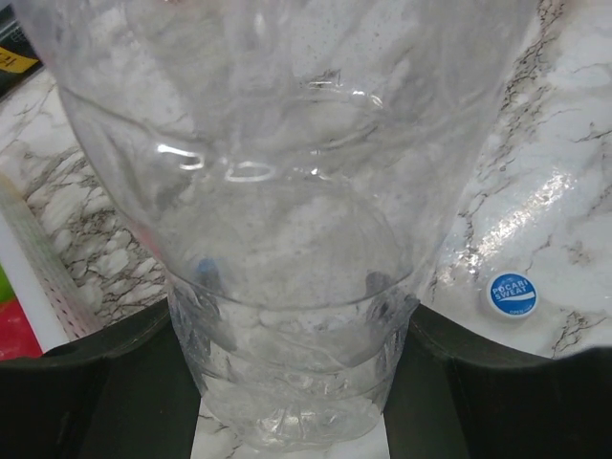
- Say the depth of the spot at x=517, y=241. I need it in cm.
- 24.3 cm.
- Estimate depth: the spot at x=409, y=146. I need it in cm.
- About 28.7 cm from the camera.
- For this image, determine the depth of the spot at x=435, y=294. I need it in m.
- Close to 0.245 m.
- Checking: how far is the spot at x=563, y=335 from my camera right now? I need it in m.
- Roughly 0.219 m.
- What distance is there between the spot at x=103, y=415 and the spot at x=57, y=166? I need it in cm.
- My estimate is 40.2 cm.
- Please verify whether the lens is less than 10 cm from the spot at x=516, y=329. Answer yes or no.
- No.
